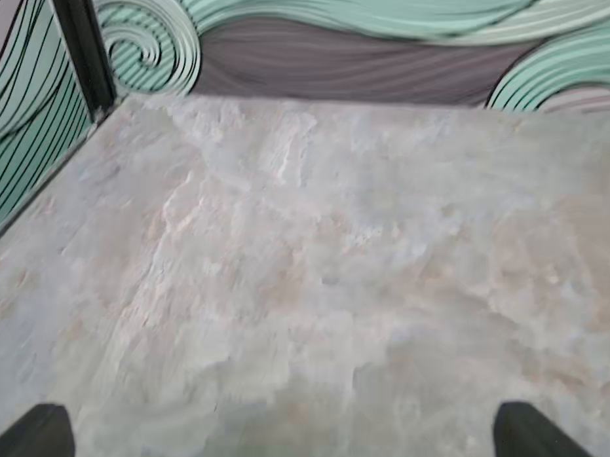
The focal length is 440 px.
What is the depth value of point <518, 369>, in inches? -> Around 10.0 inches
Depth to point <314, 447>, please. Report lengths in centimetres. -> Around 22.7 centimetres
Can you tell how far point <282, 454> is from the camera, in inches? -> Around 8.9 inches
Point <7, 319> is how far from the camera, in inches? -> Around 10.9 inches
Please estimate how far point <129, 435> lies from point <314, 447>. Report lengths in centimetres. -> Around 9.3 centimetres
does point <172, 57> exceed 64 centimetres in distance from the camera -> No
